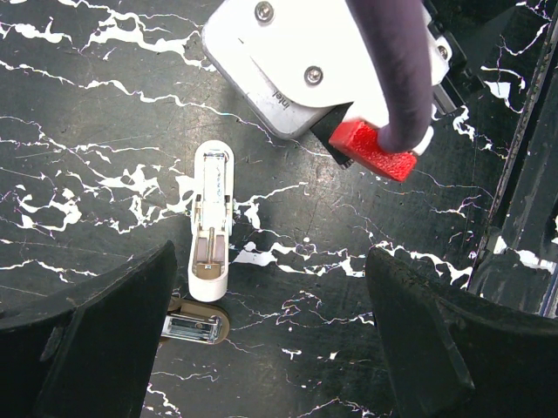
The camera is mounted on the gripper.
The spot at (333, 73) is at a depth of 89 millimeters.
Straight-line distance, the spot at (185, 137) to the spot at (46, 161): 96 millimeters.
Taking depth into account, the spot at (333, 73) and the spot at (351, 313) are 224 millimeters apart.
